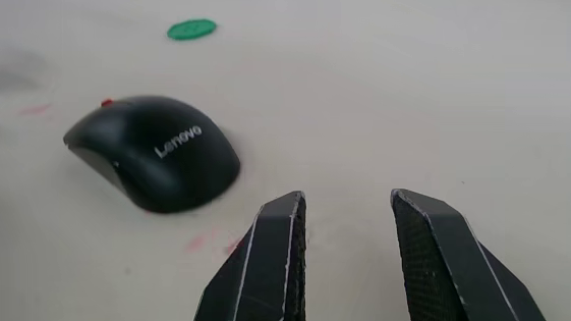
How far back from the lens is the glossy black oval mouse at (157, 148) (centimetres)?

19.7 centimetres from the camera.

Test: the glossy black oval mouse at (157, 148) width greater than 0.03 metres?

yes

